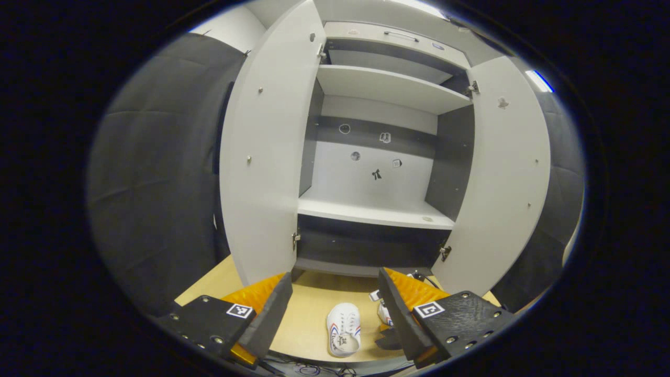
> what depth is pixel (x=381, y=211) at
Approx. 21 in
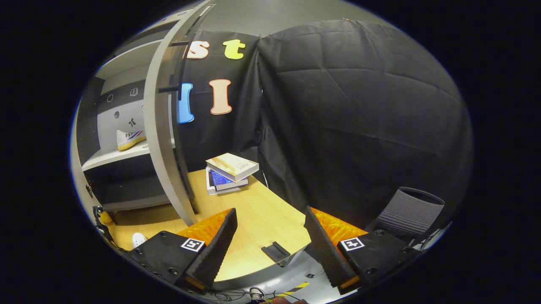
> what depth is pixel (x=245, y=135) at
Approx. 41 in
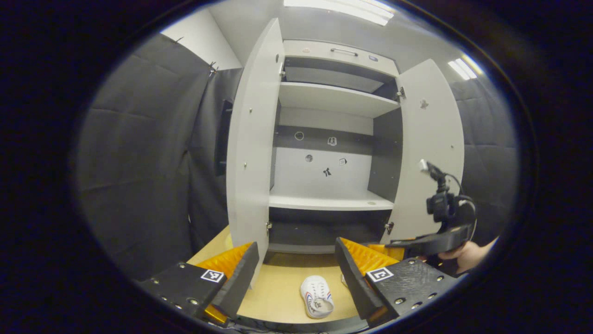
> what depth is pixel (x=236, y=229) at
Approx. 8 in
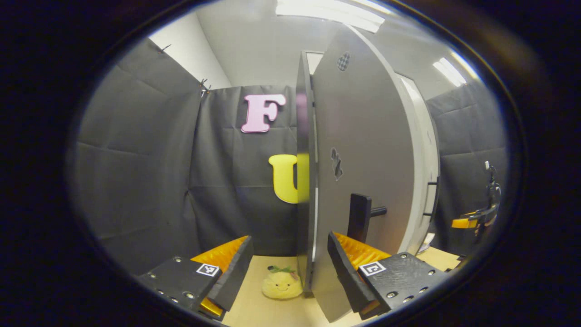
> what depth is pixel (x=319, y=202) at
Approx. 14 in
